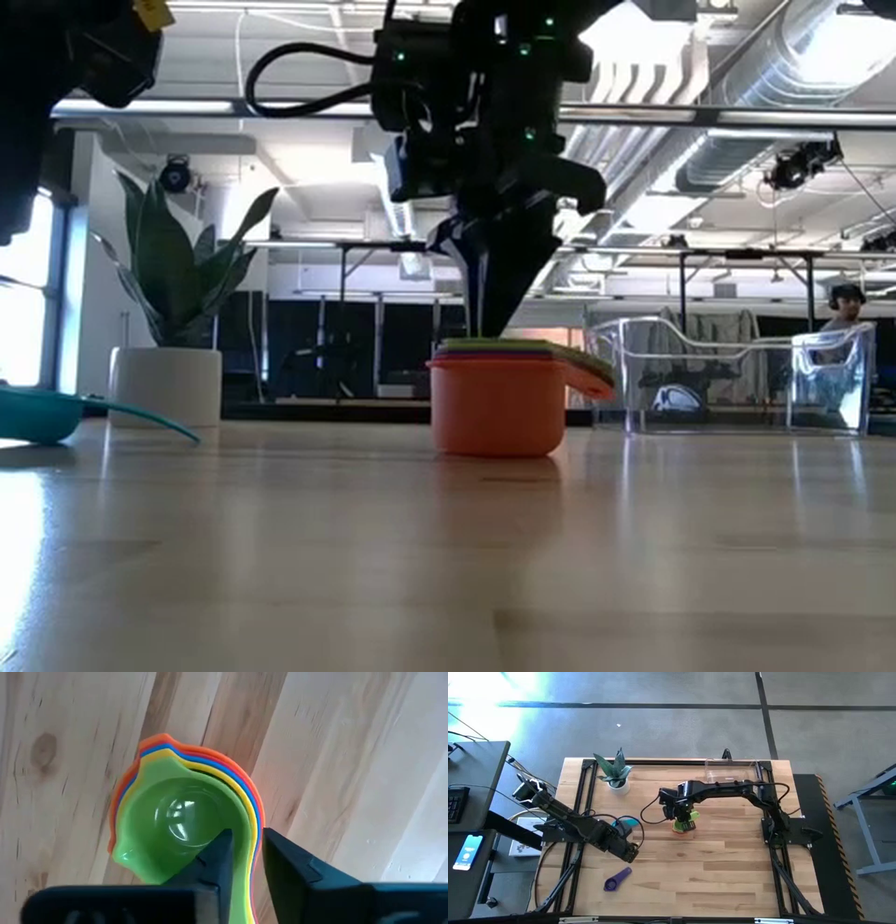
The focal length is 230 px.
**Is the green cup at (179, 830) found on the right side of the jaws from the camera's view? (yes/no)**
no

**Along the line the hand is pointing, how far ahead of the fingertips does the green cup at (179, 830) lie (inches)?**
0.8 in

